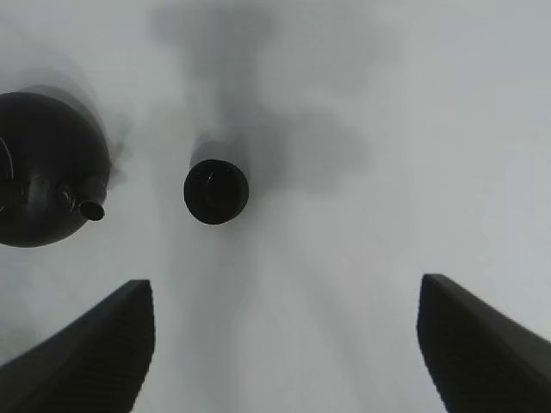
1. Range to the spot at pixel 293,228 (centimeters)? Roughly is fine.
~34 cm
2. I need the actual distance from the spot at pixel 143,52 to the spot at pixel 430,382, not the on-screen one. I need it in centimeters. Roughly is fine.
~34 cm
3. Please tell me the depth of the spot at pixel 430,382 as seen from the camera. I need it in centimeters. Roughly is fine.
~31 cm
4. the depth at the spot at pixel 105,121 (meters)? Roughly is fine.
~0.37 m
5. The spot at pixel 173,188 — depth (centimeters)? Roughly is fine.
~36 cm
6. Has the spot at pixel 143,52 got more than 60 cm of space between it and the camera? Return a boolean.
false
